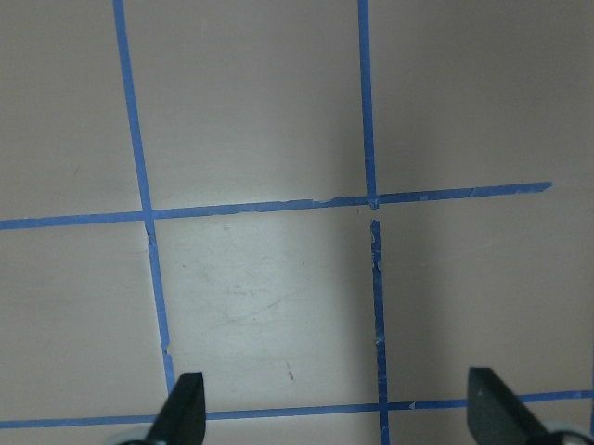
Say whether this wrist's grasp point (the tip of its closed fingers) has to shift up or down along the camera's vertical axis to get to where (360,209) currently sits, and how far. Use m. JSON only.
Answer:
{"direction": "up", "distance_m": 0.073}

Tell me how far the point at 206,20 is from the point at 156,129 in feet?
0.39

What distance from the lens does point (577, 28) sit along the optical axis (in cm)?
41.5

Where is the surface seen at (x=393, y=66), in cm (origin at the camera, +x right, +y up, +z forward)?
(9.4, 15.7, 42.7)

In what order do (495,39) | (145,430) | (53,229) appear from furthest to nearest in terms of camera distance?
(145,430), (53,229), (495,39)

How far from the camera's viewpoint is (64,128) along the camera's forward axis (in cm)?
44.9

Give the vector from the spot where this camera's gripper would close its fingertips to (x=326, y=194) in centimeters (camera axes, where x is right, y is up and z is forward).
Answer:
(1.5, 8.9, 29.1)

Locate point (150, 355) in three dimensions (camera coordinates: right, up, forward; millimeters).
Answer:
(-169, -150, 490)

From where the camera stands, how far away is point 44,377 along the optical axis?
1.640 feet

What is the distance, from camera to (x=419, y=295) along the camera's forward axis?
0.47m

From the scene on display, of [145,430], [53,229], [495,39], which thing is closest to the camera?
[495,39]

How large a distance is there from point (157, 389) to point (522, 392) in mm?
414

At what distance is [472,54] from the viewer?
42.2 cm

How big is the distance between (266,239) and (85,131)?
0.22 m

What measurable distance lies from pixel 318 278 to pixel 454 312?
0.15 m

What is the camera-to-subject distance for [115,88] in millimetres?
440

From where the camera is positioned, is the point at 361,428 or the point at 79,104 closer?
the point at 79,104

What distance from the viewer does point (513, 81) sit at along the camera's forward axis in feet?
1.40

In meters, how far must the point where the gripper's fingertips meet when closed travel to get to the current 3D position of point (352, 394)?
0.36

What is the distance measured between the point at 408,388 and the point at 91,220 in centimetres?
39.8

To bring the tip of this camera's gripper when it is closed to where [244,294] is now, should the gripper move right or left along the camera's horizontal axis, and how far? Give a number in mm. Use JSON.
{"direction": "left", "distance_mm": 73}

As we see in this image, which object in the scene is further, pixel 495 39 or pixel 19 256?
pixel 19 256

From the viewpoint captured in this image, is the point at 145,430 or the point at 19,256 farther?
the point at 145,430

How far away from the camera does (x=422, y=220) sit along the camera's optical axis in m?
0.45

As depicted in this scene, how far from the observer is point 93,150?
452 mm

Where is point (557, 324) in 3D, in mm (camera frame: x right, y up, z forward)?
(280, -109, 467)

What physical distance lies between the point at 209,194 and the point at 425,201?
0.23 meters
